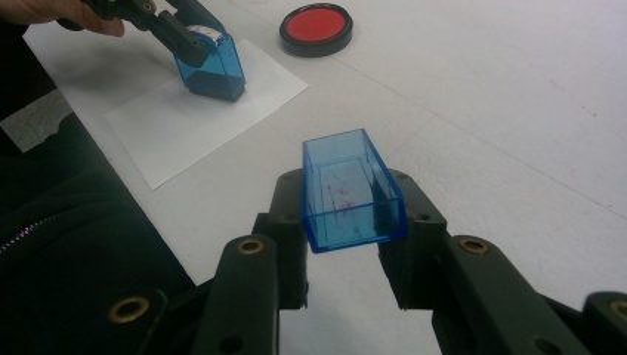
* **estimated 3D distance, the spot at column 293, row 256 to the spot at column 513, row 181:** 18.2 cm
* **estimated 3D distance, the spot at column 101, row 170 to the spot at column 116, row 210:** 5.9 cm
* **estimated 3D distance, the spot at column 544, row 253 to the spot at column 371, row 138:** 12.4 cm
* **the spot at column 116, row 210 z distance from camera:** 20.9 cm
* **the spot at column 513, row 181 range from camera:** 20.2 cm
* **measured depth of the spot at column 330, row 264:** 18.4 cm
